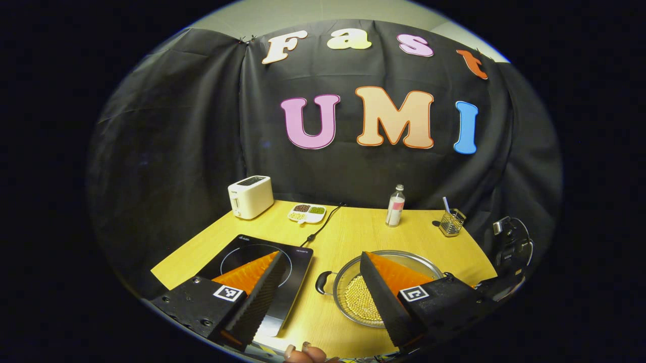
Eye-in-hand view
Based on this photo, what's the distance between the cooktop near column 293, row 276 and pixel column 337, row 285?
It comes to 10.8 cm.

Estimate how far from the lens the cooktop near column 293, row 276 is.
The camera is 31.9 cm from the cooktop near column 293, row 276.

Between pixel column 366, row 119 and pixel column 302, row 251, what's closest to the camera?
It looks like pixel column 302, row 251 is nearer.

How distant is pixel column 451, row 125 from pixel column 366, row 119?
My estimate is 41.1 cm.

